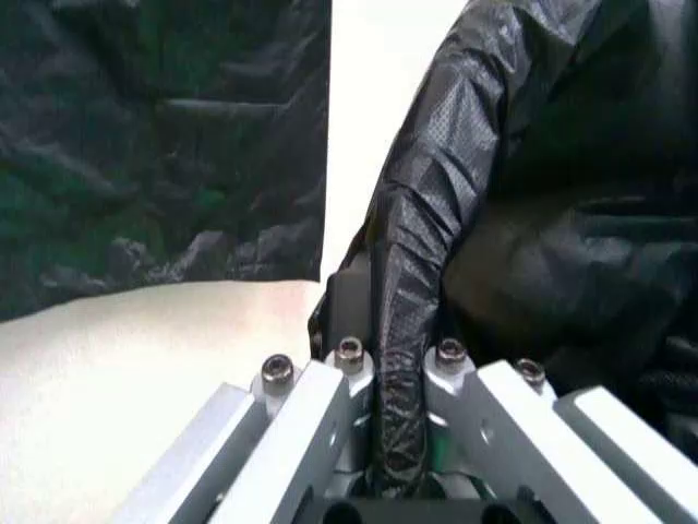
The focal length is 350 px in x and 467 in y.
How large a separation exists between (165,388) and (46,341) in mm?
107

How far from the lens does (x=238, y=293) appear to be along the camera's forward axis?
0.388 meters

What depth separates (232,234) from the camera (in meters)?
0.341

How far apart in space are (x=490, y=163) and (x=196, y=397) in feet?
1.220

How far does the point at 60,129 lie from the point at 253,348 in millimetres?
238

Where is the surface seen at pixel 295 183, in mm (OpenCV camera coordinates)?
(-49, -58, 342)

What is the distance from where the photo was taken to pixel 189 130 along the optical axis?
1.005 ft

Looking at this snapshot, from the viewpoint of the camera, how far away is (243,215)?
339 millimetres

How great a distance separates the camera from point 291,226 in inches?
13.80

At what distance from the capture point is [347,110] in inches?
16.06

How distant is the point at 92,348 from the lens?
1.062 feet

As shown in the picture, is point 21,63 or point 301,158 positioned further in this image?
point 301,158

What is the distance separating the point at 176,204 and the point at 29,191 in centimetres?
10.0

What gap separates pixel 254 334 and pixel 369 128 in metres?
0.228

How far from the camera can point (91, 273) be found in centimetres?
30.3

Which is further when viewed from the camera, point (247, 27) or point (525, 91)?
point (247, 27)

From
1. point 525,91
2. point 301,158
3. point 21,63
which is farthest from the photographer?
point 301,158

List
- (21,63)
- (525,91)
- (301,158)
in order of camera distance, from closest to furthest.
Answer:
(525,91) < (21,63) < (301,158)

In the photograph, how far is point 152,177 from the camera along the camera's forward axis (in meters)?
0.308

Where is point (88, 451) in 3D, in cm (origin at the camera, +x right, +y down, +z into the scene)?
(-25.1, 13.7, 34.5)

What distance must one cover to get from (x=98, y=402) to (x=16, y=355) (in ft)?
0.235

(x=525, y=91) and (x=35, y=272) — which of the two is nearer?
(x=525, y=91)

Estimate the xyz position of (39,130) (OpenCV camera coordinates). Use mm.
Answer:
(-222, -73, 256)
